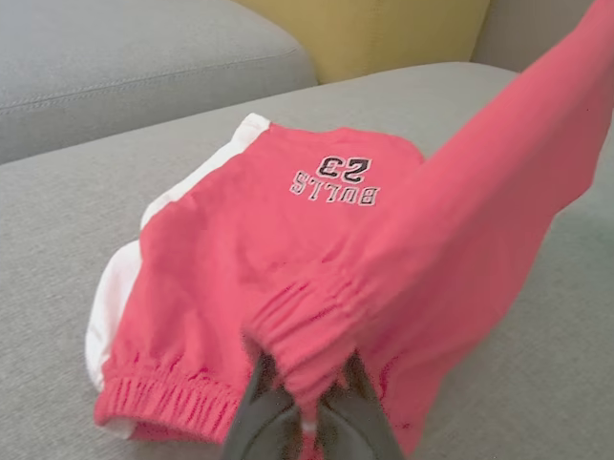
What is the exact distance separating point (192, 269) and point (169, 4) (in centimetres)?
64.8

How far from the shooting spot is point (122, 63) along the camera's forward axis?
0.59 m

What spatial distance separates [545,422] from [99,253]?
0.25 metres

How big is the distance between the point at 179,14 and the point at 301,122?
1.320 feet

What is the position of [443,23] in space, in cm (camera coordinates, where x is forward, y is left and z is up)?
(79.6, -22.1, 33.2)

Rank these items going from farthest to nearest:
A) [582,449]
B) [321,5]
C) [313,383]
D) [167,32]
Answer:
[321,5] → [167,32] → [582,449] → [313,383]

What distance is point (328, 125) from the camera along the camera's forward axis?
0.42m

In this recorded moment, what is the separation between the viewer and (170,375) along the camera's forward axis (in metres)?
0.17

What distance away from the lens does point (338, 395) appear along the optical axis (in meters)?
0.08

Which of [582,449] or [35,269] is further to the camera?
[35,269]

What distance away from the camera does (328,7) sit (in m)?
0.75

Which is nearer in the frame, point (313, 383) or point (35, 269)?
point (313, 383)

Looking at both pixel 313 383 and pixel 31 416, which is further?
pixel 31 416

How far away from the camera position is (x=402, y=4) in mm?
720

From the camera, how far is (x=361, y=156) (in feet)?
1.12

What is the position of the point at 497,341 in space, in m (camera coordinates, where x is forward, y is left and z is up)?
(0.243, -0.102, -0.059)

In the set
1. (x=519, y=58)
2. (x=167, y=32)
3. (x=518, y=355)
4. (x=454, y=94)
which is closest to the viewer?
(x=518, y=355)

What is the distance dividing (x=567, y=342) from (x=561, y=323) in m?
0.01

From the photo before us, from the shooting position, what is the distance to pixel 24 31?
1.940 ft

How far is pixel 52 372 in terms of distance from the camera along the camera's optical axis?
198mm

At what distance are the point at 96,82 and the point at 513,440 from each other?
1.829ft

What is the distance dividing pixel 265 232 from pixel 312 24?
61.7 cm

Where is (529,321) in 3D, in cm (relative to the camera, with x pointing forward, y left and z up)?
(25.9, -12.6, -5.2)
